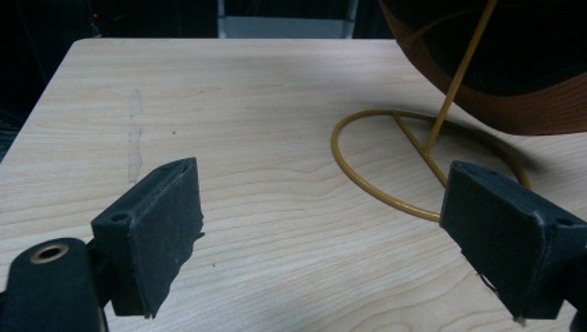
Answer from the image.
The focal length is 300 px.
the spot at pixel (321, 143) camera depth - 26.1 centimeters
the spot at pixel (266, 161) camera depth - 23.2 centimeters
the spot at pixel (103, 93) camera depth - 29.5 centimeters
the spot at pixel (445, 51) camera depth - 25.3 centimeters
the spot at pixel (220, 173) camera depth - 21.5 centimeters
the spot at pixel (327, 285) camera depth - 15.2 centimeters
